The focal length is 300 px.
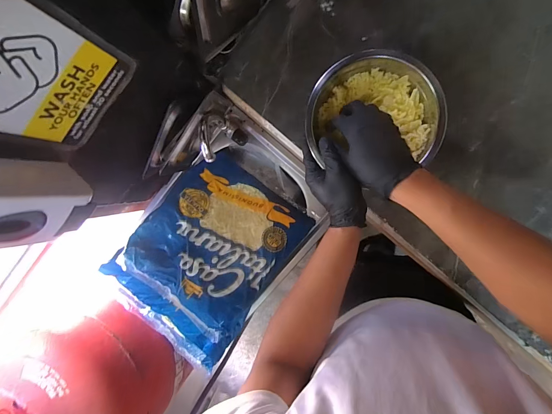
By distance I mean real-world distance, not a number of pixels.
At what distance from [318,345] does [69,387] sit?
408 mm

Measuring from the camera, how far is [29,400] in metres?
0.476

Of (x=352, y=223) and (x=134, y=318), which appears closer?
(x=352, y=223)

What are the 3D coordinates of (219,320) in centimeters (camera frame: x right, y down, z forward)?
(-11.2, 22.2, 58.1)

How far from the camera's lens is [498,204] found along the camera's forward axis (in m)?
0.512

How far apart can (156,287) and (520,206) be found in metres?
0.685

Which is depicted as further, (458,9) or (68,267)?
(68,267)

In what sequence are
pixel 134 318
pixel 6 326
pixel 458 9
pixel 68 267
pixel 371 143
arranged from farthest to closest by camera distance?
pixel 68 267 > pixel 6 326 > pixel 134 318 > pixel 458 9 > pixel 371 143

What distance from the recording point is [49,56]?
0.280m

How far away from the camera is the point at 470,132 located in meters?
0.515

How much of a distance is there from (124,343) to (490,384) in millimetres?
583

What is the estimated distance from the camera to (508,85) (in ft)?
1.621

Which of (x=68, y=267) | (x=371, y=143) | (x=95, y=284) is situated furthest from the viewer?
(x=95, y=284)

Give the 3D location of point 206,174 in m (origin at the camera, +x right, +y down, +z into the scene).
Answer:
(-0.155, -0.071, 0.656)

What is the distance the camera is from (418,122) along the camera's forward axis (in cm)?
45.5

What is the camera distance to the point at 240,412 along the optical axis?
12.44 inches

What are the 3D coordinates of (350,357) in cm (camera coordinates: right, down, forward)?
(8.2, 16.7, 33.0)

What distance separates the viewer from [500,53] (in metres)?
0.491

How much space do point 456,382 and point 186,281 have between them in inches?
18.14

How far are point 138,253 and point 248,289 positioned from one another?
0.235 m

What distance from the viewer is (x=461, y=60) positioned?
0.505 metres

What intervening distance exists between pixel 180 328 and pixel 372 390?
1.496 ft

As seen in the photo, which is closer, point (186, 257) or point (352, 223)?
point (352, 223)
